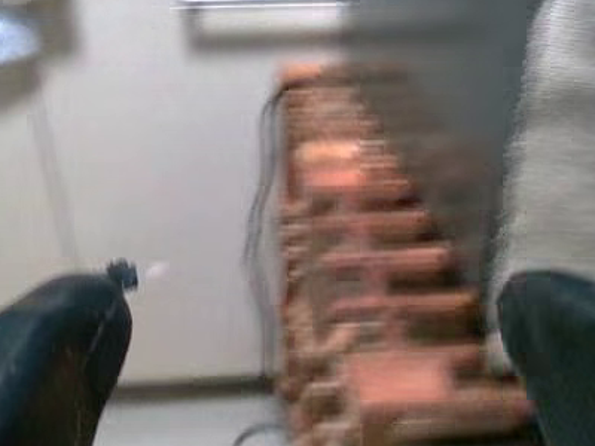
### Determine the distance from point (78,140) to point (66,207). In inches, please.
4.0

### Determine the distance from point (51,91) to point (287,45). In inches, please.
11.3

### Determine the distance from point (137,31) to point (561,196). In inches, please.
21.5

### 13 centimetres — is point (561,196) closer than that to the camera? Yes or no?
no

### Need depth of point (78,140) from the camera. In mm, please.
755

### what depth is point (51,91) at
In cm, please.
71.3

